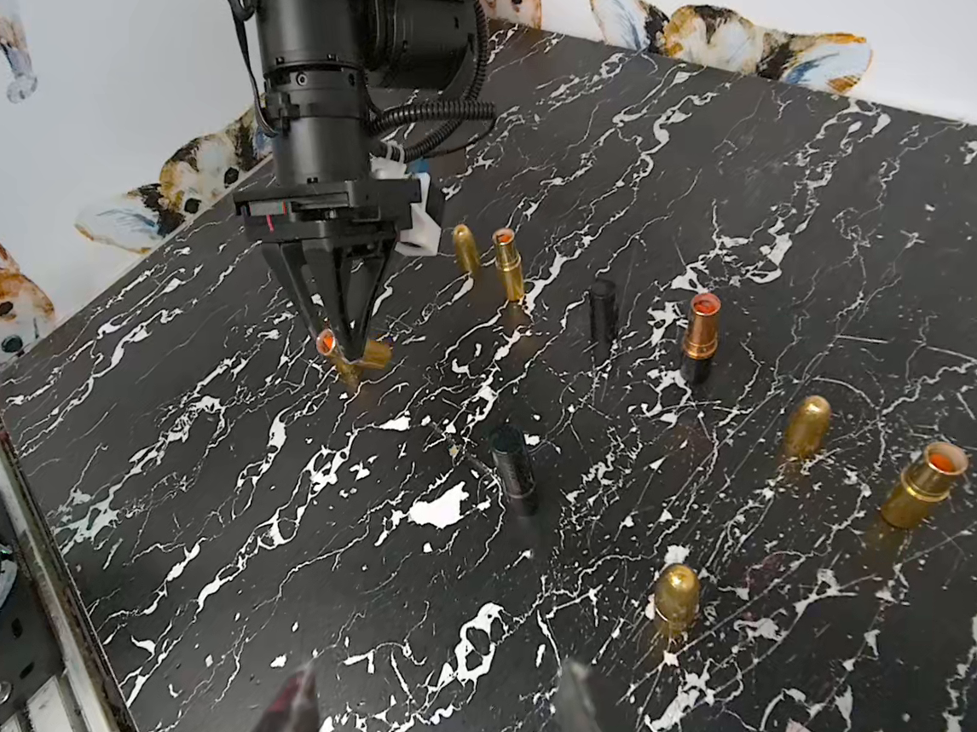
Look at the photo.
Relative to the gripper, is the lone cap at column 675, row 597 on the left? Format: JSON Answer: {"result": false}
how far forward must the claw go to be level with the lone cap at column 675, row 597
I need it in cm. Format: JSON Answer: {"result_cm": 12.9}
